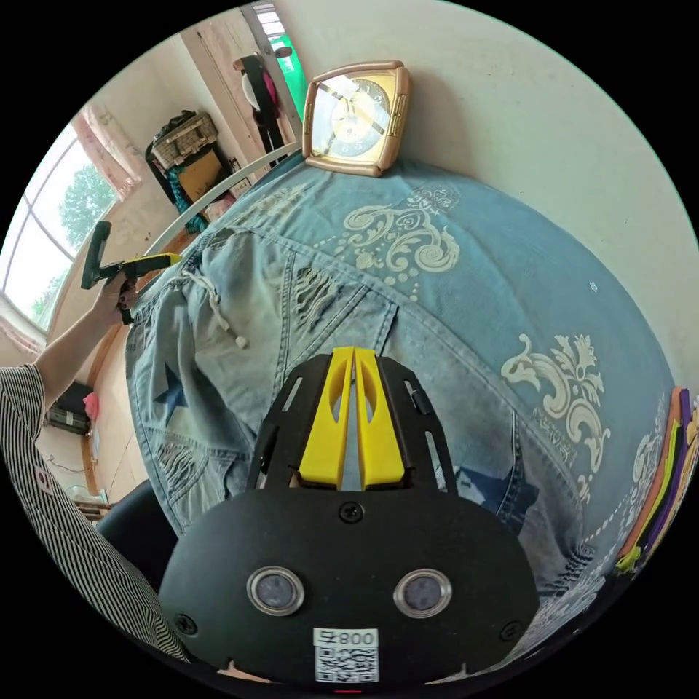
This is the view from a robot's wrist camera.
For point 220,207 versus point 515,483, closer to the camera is point 515,483.
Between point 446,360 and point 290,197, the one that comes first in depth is point 446,360.
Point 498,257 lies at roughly 244 mm from the camera.
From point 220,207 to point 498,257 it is 1824 mm.
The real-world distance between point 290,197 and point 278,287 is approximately 319 mm.
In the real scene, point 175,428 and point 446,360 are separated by 405 mm, point to point.
